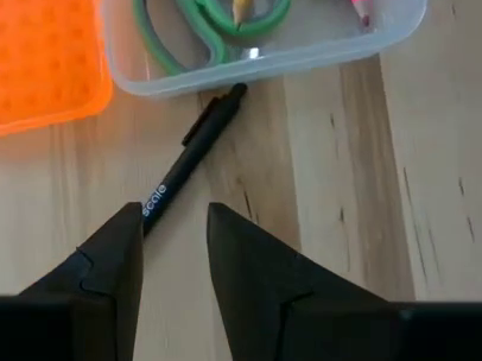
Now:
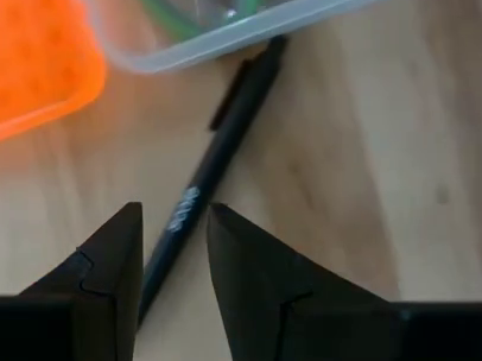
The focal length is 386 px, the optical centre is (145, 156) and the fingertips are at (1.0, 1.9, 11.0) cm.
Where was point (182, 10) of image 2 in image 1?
[174, 54]
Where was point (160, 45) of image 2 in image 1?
[155, 76]
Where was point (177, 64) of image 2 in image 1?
[165, 91]
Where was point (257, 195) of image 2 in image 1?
[210, 197]
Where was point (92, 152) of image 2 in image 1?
[92, 149]
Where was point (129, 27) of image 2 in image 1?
[134, 61]
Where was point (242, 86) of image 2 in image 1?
[210, 115]
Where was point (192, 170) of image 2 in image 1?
[165, 172]
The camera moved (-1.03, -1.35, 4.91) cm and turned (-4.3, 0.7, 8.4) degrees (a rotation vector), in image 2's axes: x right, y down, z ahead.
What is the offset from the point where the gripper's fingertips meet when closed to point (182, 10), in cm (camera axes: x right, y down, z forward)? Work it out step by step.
Match in image 1: (174, 54)
Lens distortion: small
Without the rotation = (174, 54) rotated by (4.3, -0.7, -8.4) degrees = (152, 20)
Disparity in x = 152 − 182 = -30 px
Pixels from centre = 152 − 145 = 7 px
Depth = (focal length × move right − pixels from centre × move ahead) / disparity = (386 × (-1.03) − 7 × 4.91) / (-30) = (-397.58 − 34.37) / (-30) = -431.95 / (-30) = 14.4 cm
Right of the camera = (x − centre x) × depth / focal length = (182 − 145) × 14.4 / 386 = 1.4 cm
Down from the camera = (y − centre y) × depth / focal length = (10 − 156) × 14.4 / 386 = -5.4 cm
From the fingertips = (right, down, depth) − fingertips = (1.4, -5.4, 14.4) − (1.0, 1.9, 11.0) = (0.4, -7.3, 3.4) cm
If I closed now, would that point be between the fingertips? no
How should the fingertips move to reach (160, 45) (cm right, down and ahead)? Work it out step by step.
Match in image 1: (155, 76)
Lens distortion: small
Without the rotation = (155, 76) rotated by (4.3, -0.7, -8.4) degrees = (136, 45)
Disparity in x = 136 − 160 = -24 px
Pixels from centre = 136 − 145 = -9 px
Depth = (focal length × move right − pixels from centre × move ahead) / disparity = (386 × (-1.03) − (-9) × 4.91) / (-24) = (-397.58 − (-44.19)) / (-24) = -353.39 / (-24) = 14.7 cm
Right of the camera = (x − centre x) × depth / focal length = (160 − 145) × 14.7 / 386 = 0.6 cm
Down from the camera = (y − centre y) × depth / focal length = (45 − 156) × 14.7 / 386 = -4.2 cm
From the fingertips = (right, down, depth) − fingertips = (0.6, -4.2, 14.7) − (1.0, 1.9, 11.0) = (-0.4, -6.1, 3.7) cm
If I closed now, would that point be between the fingertips? no
